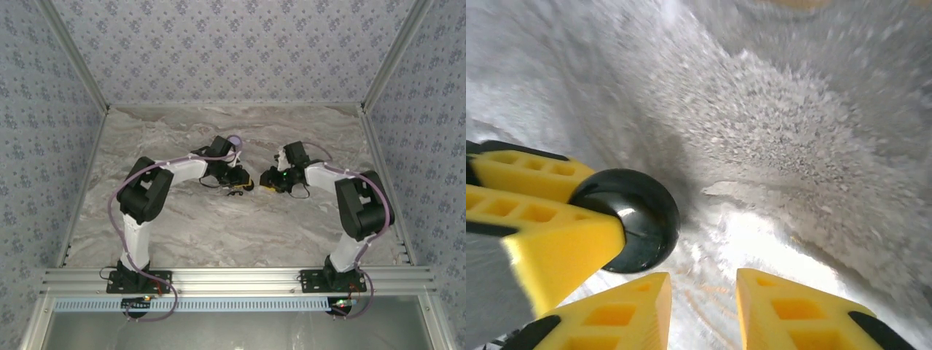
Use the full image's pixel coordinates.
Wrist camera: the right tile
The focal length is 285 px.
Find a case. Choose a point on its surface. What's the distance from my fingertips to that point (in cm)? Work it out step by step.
Where the fingertips would meet: pixel (703, 283), depth: about 9.3 cm
Case: pixel (637, 219), depth: about 11.1 cm
Ahead = object depth - fingertip depth = 11.1 - 9.3 = 1.8 cm
Right of the fingertips: about -2.6 cm
Down from the fingertips: about -1.8 cm
Distance = sqrt(ahead^2 + right^2 + down^2) = sqrt(1.8^2 + (-2.6)^2 + (-1.8)^2) = 3.6 cm
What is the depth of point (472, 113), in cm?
33.2
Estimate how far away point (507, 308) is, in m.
0.10
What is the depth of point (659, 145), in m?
0.14
